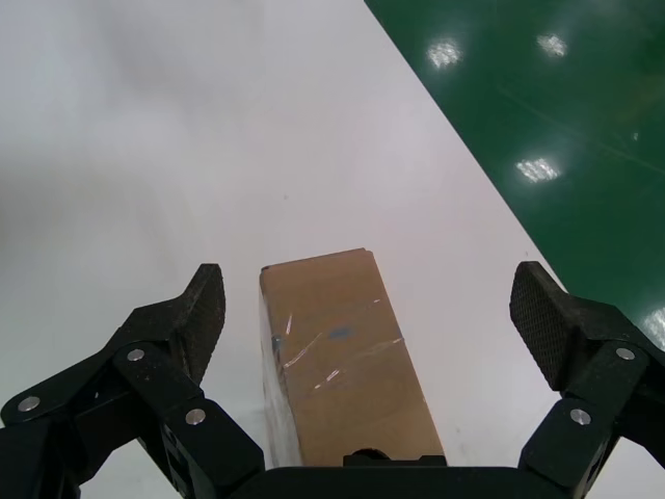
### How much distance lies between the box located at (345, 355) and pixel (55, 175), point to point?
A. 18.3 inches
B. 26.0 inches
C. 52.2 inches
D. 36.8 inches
A. 18.3 inches

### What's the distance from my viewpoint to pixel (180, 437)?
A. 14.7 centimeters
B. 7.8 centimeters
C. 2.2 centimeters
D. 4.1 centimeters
B. 7.8 centimeters

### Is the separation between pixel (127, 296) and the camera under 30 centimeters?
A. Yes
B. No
B. No

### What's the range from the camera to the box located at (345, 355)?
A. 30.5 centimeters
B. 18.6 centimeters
B. 18.6 centimeters

